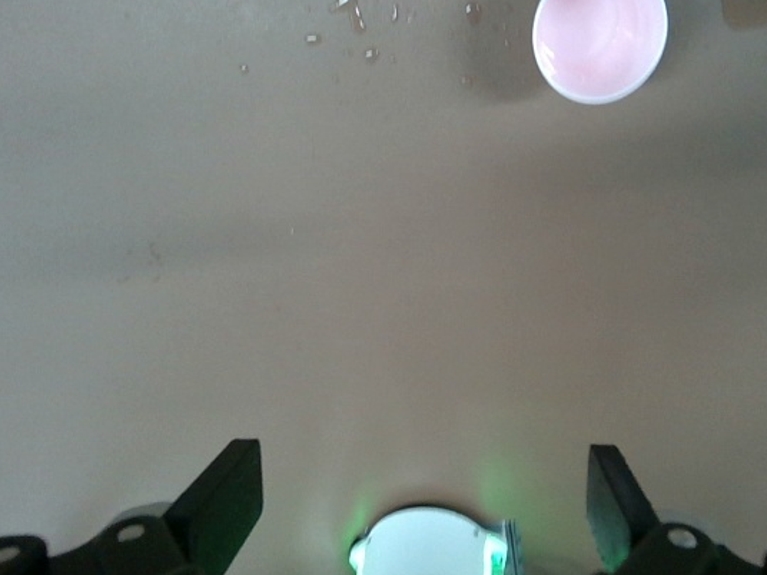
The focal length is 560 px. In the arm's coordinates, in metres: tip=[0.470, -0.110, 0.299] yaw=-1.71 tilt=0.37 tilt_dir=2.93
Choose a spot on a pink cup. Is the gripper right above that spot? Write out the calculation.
Pink cup: at (601, 22)
Going straight down, the gripper lands at: (458, 170)
Offset right in the image ≈ 0.102 m
Offset up in the image ≈ 0.109 m
Image right, in the arm's axes = (cos(yaw), sin(yaw)) = (cos(-1.71), sin(-1.71)) = (-0.139, -0.990)
Image up, in the arm's axes = (-sin(yaw), cos(yaw)) = (0.990, -0.139)
Move = offset right * image right + offset up * image up = 0.102 * (-0.139, -0.990) + 0.109 * (0.990, -0.139) = (0.094, -0.116) m
Target = tip + move = (0.470, -0.110) + (0.094, -0.116) = (0.564, -0.226) m
Distance to move = sqrt(0.094^2 + (-0.116)^2) = 0.149 m
Lined up (within 0.02 m)? 0.149 >= 0.02, so no
